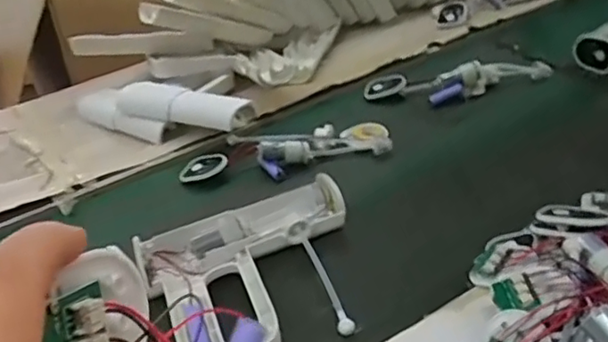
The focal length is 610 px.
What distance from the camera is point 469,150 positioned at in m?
0.789

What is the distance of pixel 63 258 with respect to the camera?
0.159 m

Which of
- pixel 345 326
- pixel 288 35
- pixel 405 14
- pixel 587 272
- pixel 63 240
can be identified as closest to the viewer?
pixel 63 240

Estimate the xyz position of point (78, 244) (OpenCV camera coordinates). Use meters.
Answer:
(-0.063, 0.021, 0.171)

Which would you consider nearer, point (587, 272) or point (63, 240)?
point (63, 240)

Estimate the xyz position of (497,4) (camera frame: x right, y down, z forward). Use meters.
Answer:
(0.336, -0.289, 1.058)

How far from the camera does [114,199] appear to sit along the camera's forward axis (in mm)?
738

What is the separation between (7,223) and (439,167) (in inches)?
20.64

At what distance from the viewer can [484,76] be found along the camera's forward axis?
827 mm

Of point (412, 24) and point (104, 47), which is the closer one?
point (104, 47)

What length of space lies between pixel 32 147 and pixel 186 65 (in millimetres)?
248

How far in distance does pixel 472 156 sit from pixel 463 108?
80mm

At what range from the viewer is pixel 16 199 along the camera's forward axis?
731 mm

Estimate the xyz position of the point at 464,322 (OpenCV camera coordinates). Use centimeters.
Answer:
(12.7, 12.0, 48.1)

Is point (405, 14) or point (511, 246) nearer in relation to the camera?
point (511, 246)

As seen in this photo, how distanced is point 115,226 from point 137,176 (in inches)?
2.61

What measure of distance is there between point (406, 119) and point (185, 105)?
11.45 inches

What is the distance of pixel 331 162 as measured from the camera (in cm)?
74.8

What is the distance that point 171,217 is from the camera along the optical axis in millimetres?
734

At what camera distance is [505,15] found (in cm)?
98.5

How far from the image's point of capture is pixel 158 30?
0.873m

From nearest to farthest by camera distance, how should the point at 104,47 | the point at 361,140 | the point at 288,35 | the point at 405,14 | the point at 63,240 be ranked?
the point at 63,240, the point at 361,140, the point at 104,47, the point at 288,35, the point at 405,14

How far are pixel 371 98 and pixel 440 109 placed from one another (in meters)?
0.096
